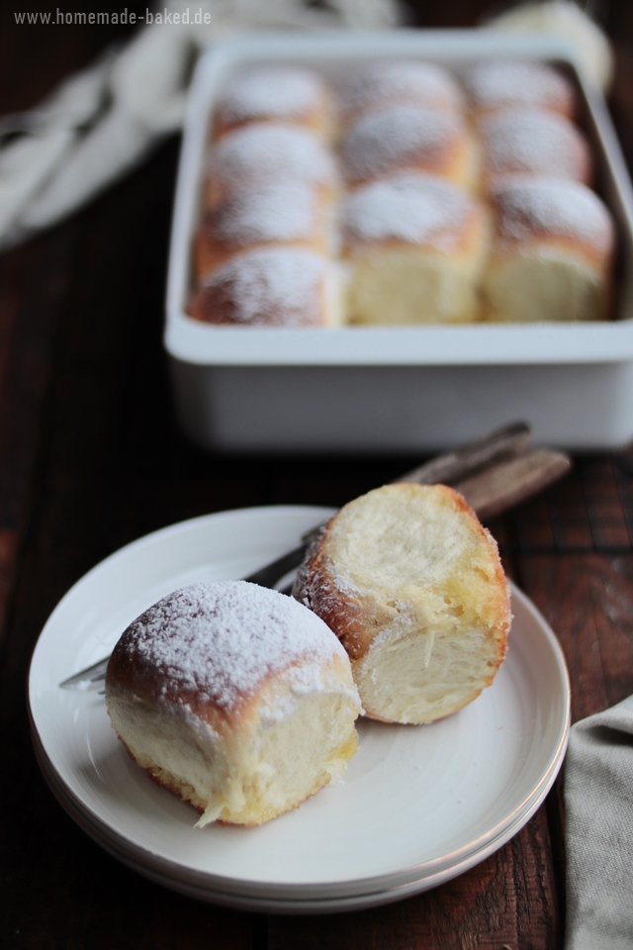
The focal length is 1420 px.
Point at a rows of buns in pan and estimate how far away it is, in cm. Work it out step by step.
Location: (402, 200)
Edge pixels: (203, 200), (600, 200)
Size in the image = 600 − 203 = 397 px
True size ≈ 19.1 cm
Depth = focal length × true size ÷ size in the image = 1420 × 19.1 ÷ 397 = 68.3 cm
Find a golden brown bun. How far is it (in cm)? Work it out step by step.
Location: (234, 700)
Edge pixels: (124, 634), (345, 767)
Size in the image = √((345 − 124)² + (767 − 634)²) = 258 px
True size ≈ 7.9 cm
Depth = focal length × true size ÷ size in the image = 1420 × 7.9 ÷ 258 = 43.5 cm
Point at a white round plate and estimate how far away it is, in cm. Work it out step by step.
Location: (337, 827)
Edge pixels: (29, 685), (535, 807)
Size in the image = √((535 − 29)² + (807 − 685)²) = 520 px
True size ≈ 16.8 cm
Depth = focal length × true size ÷ size in the image = 1420 × 16.8 ÷ 520 = 45.9 cm
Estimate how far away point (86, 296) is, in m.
0.763
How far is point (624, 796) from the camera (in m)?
0.477
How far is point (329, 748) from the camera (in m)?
0.451
